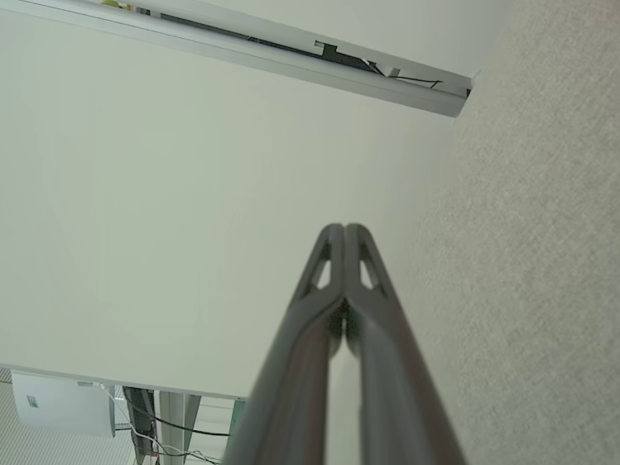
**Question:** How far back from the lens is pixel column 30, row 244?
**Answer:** 0.917 m.

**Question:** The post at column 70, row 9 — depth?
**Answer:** 0.606 m.

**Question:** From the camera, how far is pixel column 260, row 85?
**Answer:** 0.661 m.

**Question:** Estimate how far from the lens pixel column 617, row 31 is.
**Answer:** 0.171 m.

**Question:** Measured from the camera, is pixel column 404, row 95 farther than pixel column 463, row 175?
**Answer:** Yes.

